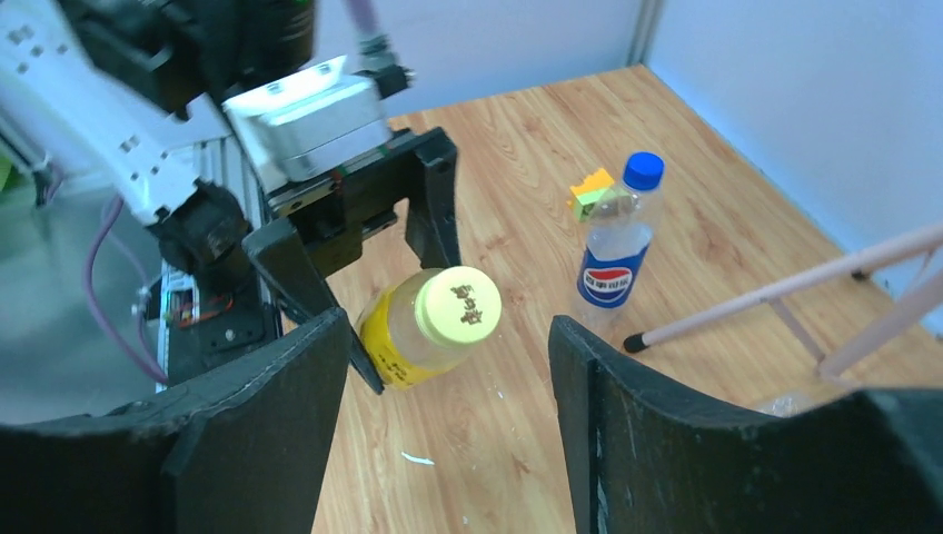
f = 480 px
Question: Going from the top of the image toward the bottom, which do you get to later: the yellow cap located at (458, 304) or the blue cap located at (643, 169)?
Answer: the yellow cap

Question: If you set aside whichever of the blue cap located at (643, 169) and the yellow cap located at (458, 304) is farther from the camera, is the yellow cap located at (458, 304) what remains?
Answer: yes

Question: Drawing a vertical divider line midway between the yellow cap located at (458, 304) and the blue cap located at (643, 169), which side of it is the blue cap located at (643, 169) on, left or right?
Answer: right

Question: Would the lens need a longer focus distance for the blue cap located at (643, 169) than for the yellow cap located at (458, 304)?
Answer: yes

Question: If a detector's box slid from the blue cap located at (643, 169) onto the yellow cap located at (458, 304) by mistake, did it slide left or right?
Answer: left

